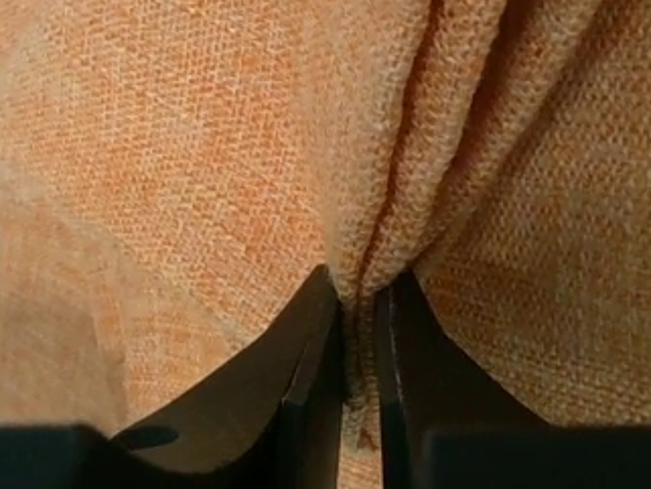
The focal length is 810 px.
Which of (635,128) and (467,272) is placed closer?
(635,128)

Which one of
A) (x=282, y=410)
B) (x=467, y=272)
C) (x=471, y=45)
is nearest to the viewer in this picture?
(x=282, y=410)

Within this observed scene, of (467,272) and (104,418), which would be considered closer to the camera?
(467,272)

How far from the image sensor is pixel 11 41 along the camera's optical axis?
0.246 metres

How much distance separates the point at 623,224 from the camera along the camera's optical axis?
121 mm

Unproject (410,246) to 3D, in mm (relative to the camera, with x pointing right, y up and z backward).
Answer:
(14, 0, -129)

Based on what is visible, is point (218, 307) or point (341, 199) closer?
point (341, 199)

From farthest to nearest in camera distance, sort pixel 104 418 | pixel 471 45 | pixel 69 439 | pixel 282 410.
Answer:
1. pixel 104 418
2. pixel 471 45
3. pixel 282 410
4. pixel 69 439

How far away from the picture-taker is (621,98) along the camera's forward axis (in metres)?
0.115

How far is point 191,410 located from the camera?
0.084 metres

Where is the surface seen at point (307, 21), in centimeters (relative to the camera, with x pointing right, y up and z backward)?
(-0.3, 4.1, -14.4)

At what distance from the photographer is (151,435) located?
0.249 feet

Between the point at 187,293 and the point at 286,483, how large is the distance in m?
0.120

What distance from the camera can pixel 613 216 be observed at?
12.1 centimetres

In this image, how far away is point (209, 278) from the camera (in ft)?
0.567

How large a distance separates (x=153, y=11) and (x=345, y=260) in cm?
6.9

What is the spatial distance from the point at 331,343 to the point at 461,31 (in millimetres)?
47

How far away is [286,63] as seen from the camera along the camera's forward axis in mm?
151

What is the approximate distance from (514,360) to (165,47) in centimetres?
9.1

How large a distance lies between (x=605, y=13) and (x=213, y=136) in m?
0.083

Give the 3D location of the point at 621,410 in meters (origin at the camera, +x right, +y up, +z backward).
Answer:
(0.049, -0.027, -0.130)

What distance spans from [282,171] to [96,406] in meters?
0.154

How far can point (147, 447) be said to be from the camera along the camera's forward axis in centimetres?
7.2
